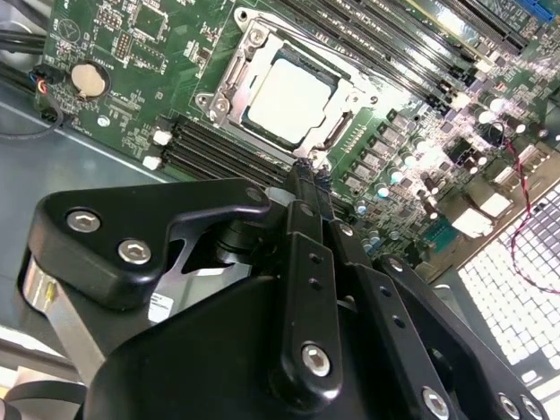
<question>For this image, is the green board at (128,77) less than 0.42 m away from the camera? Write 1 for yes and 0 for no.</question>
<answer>1</answer>
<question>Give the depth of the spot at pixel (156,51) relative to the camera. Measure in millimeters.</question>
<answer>211 mm</answer>
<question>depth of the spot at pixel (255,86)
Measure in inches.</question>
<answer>8.5 in</answer>
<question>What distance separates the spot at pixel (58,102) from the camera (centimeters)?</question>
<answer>22.7 cm</answer>
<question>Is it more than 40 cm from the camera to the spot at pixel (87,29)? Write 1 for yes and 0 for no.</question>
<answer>0</answer>
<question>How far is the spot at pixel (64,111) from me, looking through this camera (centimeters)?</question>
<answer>23.2 cm</answer>
